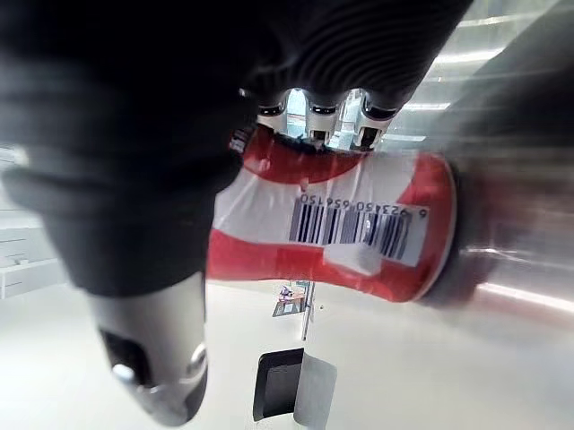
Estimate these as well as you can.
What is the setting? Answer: It is a brightly lit indoor space with pale surfaces.
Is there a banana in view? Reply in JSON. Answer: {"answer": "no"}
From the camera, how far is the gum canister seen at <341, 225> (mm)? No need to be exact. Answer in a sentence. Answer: The photo places the gum canister seen at <341, 225> at a depth of 113 mm.
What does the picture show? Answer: Black and silver robotic fingers are around a red and white container with a barcode, with a shiny metallic surface beside it and a bright room behind.
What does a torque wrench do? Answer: It tightens a bolt or nut to a chosen torque.
